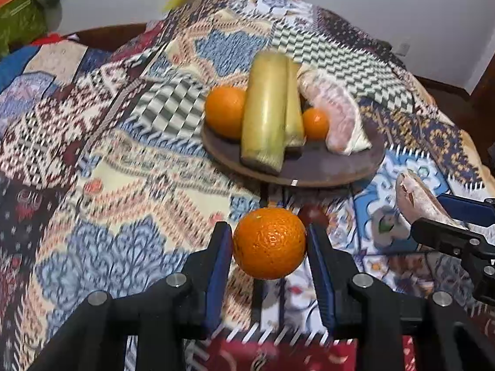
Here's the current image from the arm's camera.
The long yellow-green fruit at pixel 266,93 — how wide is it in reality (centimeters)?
3.5 centimeters, roughly.
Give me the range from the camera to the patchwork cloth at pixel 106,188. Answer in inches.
It's about 7.5 inches away.
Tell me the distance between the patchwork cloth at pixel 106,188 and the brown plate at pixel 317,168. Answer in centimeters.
Looks like 18.8 centimeters.
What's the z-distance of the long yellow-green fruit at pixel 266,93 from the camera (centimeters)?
The long yellow-green fruit at pixel 266,93 sits about 22.5 centimeters away.
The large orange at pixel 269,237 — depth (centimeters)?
Around 11.4 centimeters.
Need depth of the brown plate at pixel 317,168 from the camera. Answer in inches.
The depth is 9.8 inches.
